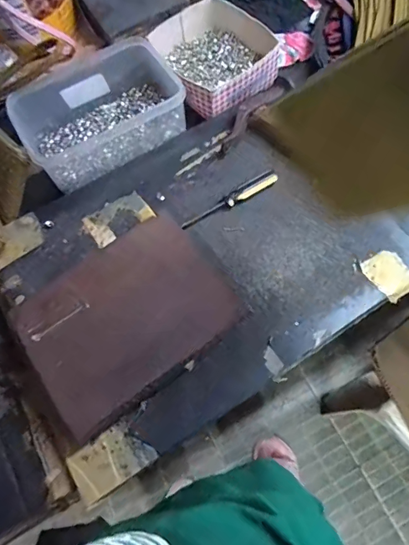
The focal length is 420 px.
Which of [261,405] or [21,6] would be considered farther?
[261,405]

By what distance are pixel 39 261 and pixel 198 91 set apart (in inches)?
10.95

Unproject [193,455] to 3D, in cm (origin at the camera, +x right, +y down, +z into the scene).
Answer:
(-2.9, 47.7, 113.2)

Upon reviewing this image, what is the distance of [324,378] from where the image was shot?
117.1 centimetres

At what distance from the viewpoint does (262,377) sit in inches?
16.01

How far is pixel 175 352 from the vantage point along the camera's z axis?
14.39 inches

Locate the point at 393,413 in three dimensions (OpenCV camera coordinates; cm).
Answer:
(33.2, 24.7, 75.5)

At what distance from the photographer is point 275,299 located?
43.3 centimetres

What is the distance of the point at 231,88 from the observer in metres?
0.513

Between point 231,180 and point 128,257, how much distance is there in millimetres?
163

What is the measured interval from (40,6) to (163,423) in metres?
0.589

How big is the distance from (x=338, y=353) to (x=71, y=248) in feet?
3.034

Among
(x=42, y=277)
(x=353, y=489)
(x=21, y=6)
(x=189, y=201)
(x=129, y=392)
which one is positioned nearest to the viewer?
(x=129, y=392)

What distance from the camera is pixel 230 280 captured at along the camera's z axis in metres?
0.436

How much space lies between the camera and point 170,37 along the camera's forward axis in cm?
56.7

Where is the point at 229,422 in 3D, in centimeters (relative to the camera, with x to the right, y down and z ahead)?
(6.6, 39.9, 115.0)

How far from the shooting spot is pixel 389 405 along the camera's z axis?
0.760 m

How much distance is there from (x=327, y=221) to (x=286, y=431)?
856mm

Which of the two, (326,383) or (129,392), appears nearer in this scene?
(129,392)

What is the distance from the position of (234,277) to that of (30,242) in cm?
23.5

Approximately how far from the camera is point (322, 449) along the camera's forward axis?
1.105 m

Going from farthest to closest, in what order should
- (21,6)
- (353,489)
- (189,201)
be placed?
(353,489), (21,6), (189,201)

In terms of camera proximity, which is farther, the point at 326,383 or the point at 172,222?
the point at 326,383
